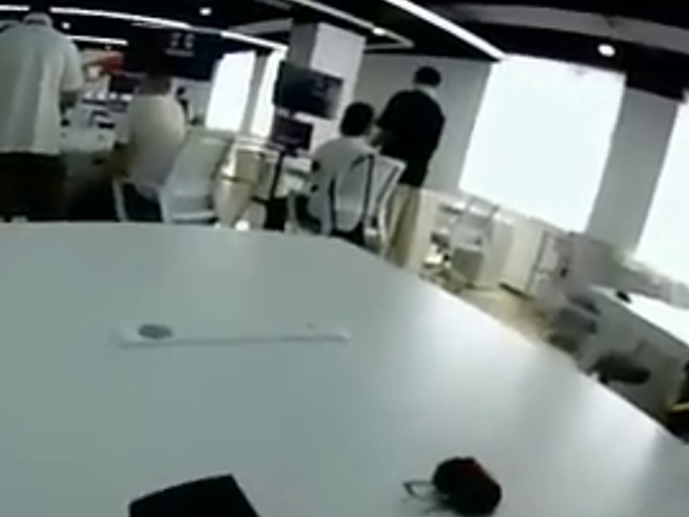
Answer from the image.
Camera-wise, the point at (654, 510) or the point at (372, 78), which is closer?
The point at (654, 510)

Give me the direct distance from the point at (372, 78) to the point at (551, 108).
About 7.9 ft

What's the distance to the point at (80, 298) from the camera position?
About 2.1 ft

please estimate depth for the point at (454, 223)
About 15.0 ft

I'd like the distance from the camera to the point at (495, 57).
About 18.0 ft

